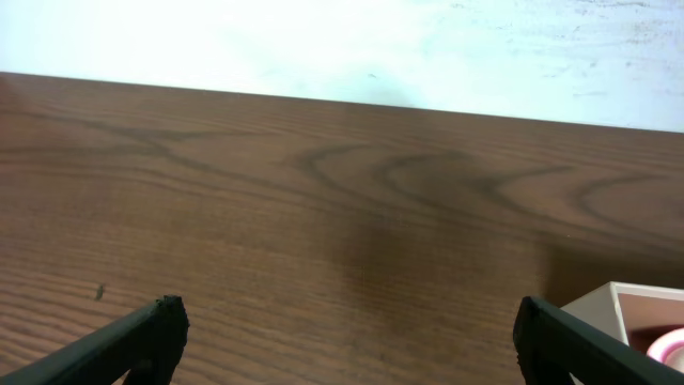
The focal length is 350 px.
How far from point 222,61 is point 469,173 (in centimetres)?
32.0

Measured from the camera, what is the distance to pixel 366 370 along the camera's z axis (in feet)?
0.927

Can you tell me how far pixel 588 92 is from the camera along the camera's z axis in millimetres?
358

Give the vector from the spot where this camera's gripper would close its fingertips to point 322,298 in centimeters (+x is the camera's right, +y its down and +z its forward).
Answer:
(-2.0, 6.3, 22.0)

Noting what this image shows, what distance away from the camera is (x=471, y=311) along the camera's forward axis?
301 mm

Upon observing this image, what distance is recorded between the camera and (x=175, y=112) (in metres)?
0.452

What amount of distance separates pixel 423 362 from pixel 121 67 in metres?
0.516

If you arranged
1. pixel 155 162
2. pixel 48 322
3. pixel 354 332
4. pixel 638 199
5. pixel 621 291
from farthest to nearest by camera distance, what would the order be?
pixel 155 162, pixel 638 199, pixel 48 322, pixel 354 332, pixel 621 291

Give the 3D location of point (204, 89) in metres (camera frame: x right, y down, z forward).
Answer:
(-0.192, -0.141, 0.472)

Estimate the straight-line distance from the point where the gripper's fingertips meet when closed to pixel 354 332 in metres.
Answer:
0.221

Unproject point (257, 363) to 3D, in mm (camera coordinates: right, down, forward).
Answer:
(-75, 144, 291)

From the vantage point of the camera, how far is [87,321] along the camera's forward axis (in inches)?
12.51

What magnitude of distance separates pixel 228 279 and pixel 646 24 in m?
0.431

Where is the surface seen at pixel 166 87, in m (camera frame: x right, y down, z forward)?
(-0.250, -0.147, 0.480)

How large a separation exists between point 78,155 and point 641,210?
633mm

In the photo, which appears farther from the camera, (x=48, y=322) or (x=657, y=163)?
(x=657, y=163)

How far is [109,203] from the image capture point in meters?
0.384

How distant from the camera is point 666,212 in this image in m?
0.336

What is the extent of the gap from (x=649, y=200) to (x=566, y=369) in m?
0.377

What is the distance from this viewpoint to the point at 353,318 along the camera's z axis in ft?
1.000

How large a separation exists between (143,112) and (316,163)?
253mm

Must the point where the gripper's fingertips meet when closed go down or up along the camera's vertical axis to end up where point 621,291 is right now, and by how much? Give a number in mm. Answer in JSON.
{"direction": "down", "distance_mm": 26}

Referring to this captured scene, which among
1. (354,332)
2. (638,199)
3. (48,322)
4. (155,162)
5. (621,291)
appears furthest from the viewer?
(155,162)

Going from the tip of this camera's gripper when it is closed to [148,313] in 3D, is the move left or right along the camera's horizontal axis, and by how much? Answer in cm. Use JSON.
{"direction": "left", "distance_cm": 4.5}

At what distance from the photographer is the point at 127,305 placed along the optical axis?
1.062ft

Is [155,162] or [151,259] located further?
[155,162]

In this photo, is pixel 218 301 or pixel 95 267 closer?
pixel 218 301
